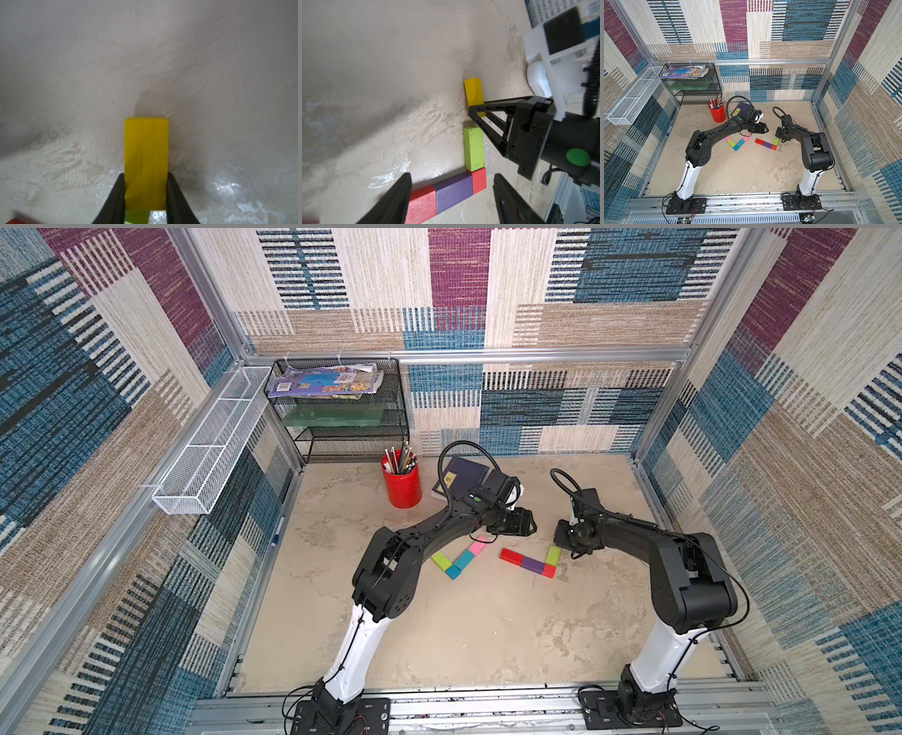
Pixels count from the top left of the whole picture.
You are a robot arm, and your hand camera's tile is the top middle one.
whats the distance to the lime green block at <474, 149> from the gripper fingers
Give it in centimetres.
roughly 10.3cm
